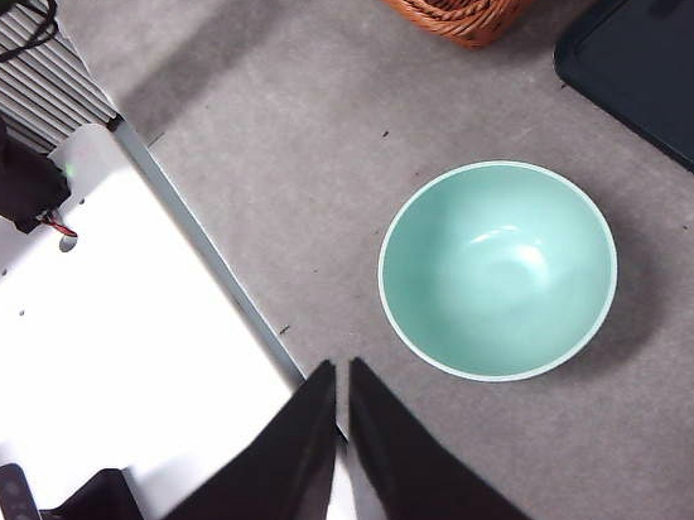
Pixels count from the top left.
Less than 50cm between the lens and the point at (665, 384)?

yes

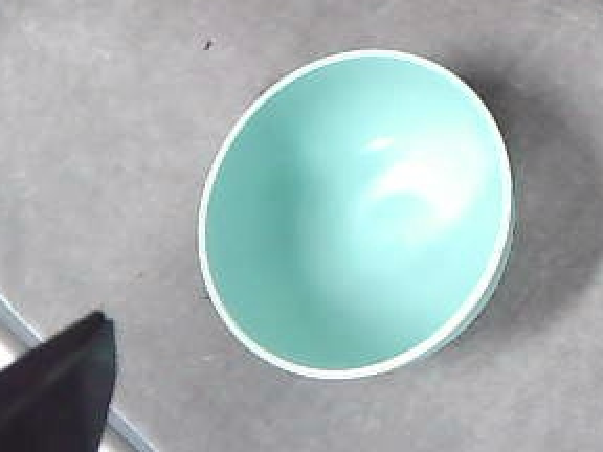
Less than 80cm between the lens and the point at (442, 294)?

yes

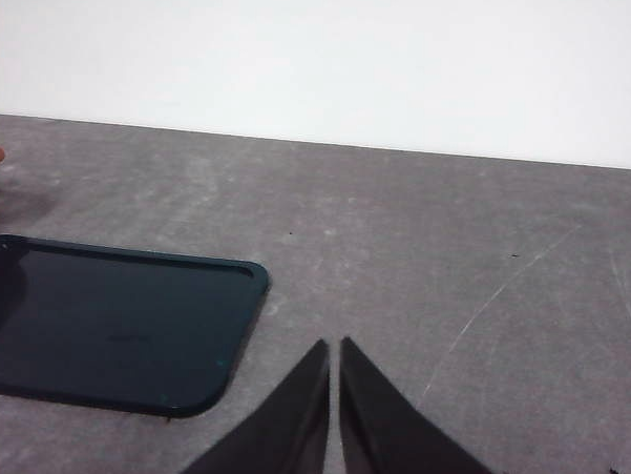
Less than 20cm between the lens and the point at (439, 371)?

no

